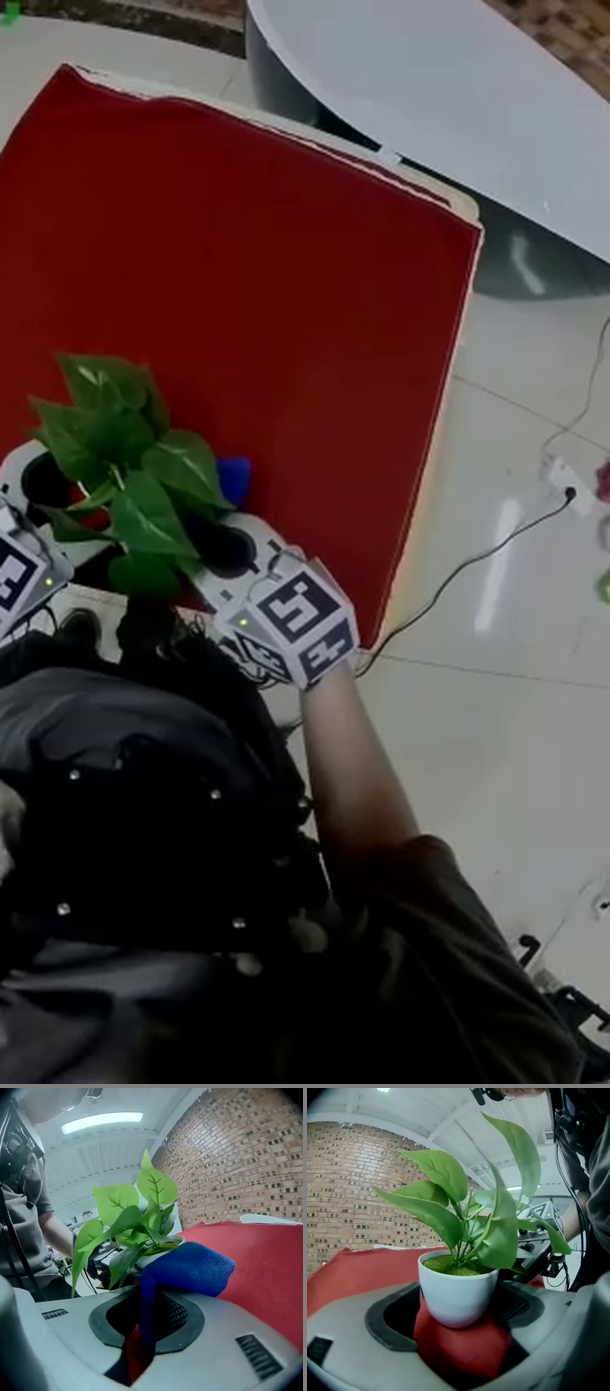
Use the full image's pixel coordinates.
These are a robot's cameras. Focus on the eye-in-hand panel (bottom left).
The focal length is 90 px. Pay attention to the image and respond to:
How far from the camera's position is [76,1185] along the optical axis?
2.537 meters

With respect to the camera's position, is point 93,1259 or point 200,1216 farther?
point 200,1216

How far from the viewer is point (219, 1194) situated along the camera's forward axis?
1114mm

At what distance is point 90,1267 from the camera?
0.556ft

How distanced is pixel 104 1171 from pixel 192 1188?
10.502 feet

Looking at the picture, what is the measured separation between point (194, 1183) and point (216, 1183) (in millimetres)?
433

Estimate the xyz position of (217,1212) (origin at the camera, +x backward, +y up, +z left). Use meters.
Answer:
(-1.276, 0.449, -1.105)

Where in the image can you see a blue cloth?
[189,1268]

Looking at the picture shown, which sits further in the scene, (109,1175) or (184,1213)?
(109,1175)

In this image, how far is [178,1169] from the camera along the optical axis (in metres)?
1.578

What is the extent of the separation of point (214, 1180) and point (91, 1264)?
1738 millimetres

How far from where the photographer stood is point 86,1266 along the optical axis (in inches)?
6.56

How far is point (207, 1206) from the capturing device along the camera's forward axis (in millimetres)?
1399

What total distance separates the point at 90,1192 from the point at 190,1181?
4572mm

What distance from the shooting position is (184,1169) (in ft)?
4.848

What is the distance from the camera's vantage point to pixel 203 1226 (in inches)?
19.99

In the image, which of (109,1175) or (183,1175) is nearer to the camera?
(183,1175)

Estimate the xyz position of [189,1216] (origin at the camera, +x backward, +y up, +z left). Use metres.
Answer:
(-1.913, 0.529, -0.853)
